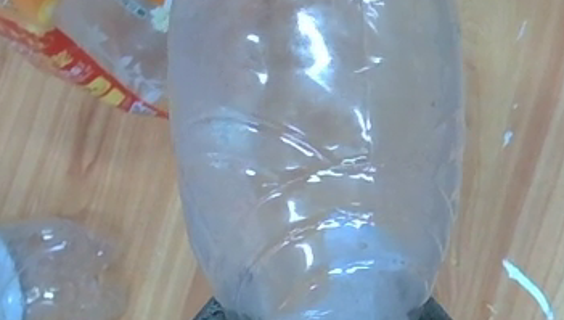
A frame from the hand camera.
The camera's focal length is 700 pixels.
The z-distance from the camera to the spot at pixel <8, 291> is 334 mm.
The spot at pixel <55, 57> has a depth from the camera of 291 mm.
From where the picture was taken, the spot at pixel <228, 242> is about 100 mm away.
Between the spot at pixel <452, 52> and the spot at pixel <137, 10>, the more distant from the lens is the spot at pixel <137, 10>.
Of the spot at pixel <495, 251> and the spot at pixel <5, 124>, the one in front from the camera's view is the spot at pixel <495, 251>.
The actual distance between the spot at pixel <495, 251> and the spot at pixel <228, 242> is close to 239 mm.
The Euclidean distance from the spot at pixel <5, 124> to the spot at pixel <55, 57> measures 152 mm.
